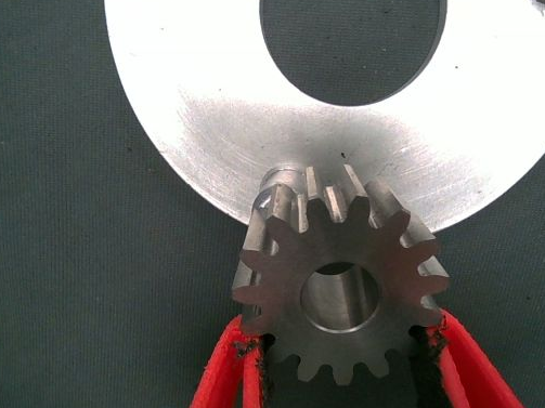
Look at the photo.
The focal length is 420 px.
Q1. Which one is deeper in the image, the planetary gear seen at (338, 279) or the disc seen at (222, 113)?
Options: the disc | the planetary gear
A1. the disc

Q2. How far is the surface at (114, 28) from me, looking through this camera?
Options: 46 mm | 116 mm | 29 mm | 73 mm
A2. 116 mm

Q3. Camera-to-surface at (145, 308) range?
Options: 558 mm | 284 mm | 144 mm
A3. 144 mm

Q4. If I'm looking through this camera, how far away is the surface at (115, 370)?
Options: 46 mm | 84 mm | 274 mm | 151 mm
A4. 151 mm

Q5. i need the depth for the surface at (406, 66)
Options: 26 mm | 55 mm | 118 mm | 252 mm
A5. 118 mm

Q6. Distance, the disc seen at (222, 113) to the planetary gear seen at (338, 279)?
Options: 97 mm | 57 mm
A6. 57 mm

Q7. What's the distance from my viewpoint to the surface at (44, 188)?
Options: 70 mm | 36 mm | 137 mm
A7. 137 mm

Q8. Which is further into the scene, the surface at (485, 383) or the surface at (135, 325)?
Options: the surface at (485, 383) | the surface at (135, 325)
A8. the surface at (135, 325)

